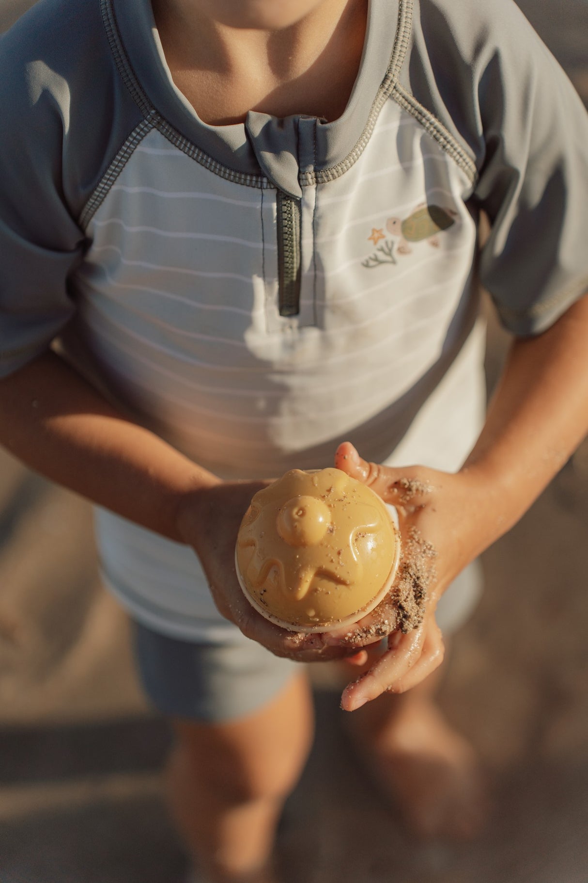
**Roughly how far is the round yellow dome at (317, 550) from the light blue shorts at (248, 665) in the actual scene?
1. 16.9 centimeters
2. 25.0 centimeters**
2. 25.0 centimeters

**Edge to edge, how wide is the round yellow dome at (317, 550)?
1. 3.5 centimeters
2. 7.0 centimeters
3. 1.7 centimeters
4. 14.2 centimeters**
2. 7.0 centimeters

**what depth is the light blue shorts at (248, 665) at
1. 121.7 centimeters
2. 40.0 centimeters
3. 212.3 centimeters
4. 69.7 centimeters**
4. 69.7 centimeters

